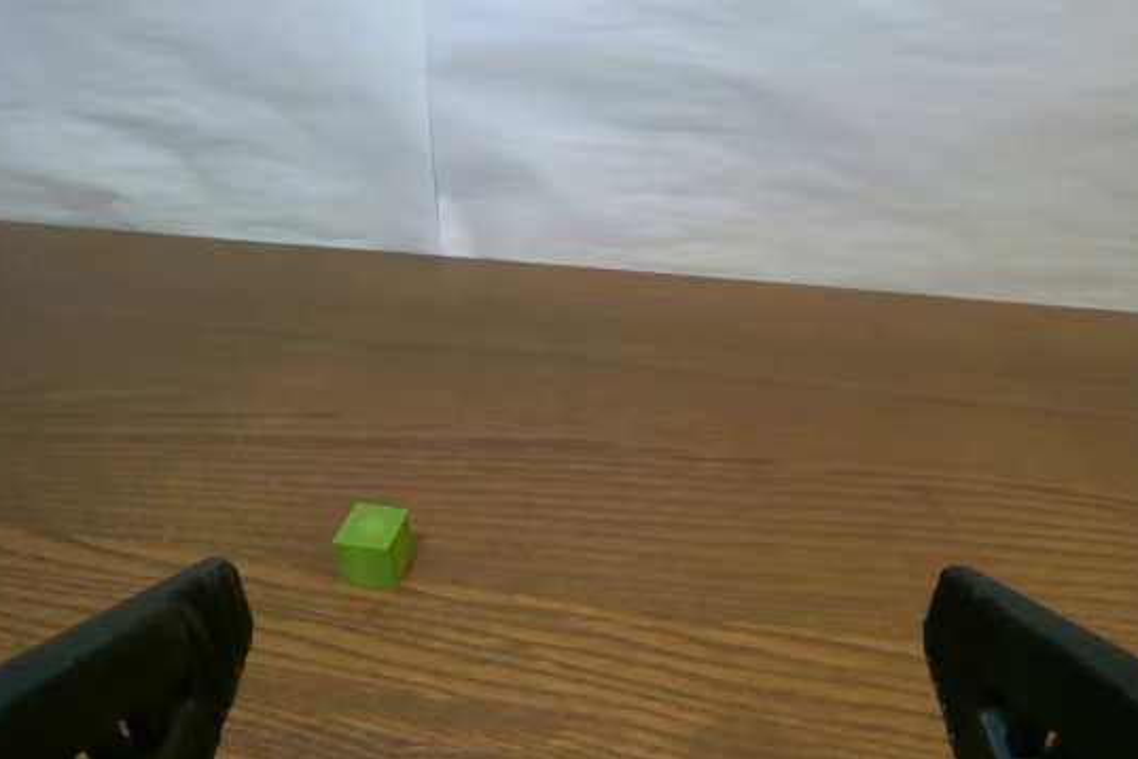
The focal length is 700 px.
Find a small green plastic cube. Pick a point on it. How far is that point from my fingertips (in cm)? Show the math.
Where the fingertips would meet: pixel (585, 602), depth ≈ 9.9 cm
Small green plastic cube: pixel (371, 541), depth ≈ 30.5 cm
Ahead = object depth − fingertip depth = 30.5 − 9.9 = 20.6 cm
Right of the fingertips ≈ -9.3 cm
Down from the fingertips ≈ 3.7 cm
Distance = √(ahead² + right² + down²) = √(20.6² + (-9.3)² + 3.7²) = 22.9 cm
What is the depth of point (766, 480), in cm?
38.8
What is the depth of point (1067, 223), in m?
0.561
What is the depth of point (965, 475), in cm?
39.6
